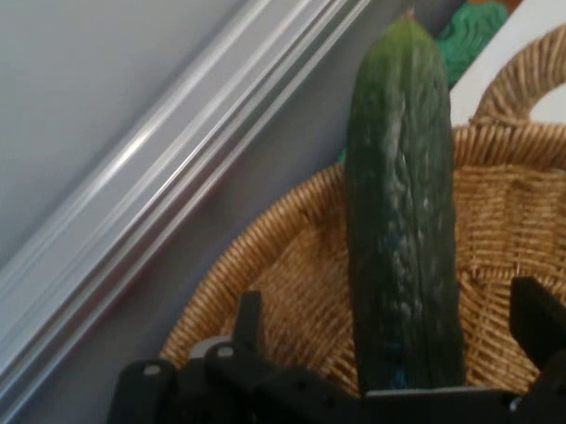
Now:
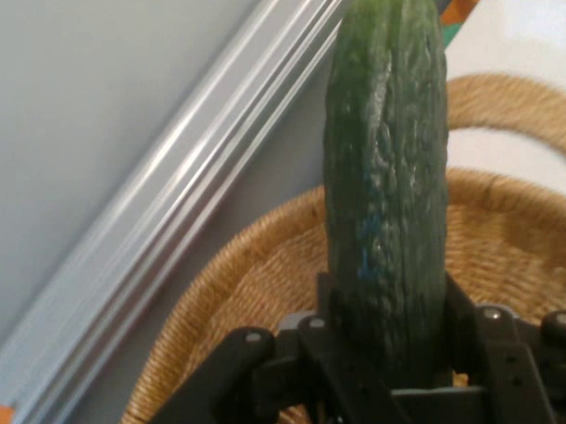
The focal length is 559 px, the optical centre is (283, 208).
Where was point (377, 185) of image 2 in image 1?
moved
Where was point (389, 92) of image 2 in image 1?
moved
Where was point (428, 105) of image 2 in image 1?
moved
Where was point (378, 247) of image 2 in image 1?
moved
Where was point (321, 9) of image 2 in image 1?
out of view
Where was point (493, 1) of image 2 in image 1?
out of view
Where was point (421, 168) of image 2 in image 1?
moved
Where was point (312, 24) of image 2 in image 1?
out of view
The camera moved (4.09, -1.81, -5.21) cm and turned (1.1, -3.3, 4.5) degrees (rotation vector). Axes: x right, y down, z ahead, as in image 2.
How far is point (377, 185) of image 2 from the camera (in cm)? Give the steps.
Same point in image 1: it moved, so can't triangulate
Estimated depth ≈ 13.5 cm
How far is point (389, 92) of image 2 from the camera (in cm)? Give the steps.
Same point in image 1: it moved, so can't triangulate
Estimated depth ≈ 13.1 cm
